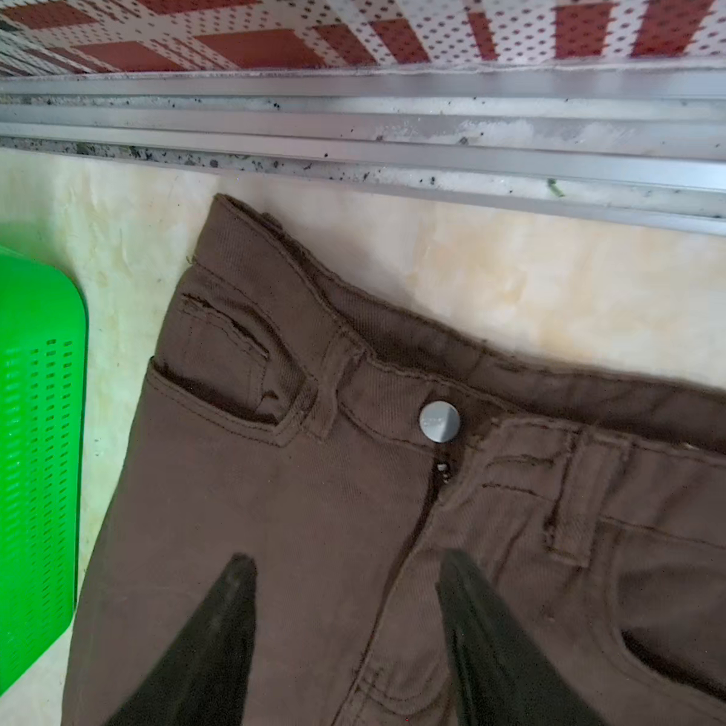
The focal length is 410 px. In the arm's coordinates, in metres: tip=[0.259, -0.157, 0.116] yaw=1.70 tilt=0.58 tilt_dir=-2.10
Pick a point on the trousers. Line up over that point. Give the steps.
Trousers: at (689, 530)
Spot straight below the gripper: (447, 453)
Gap right in the picture ≈ 0.089 m
Gap up in the picture ≈ -0.015 m
Picture right, in the arm's axes = (cos(yaw), sin(yaw)) = (cos(1.70), sin(1.70)) = (-0.129, 0.992)
Picture up, in the arm's axes = (-sin(yaw), cos(yaw)) = (-0.992, -0.129)
Move = gap right * picture right + gap up * picture up = 0.089 * (-0.129, 0.992) + (-0.015) * (-0.992, -0.129) = (0.003, 0.090) m
Goal = tip + move = (0.259, -0.157) + (0.003, 0.090) = (0.262, -0.067) m
Distance to move = sqrt(0.003^2 + 0.090^2) = 0.090 m
Lined up before moving (within 0.02 m)? 0.090 >= 0.02, so no
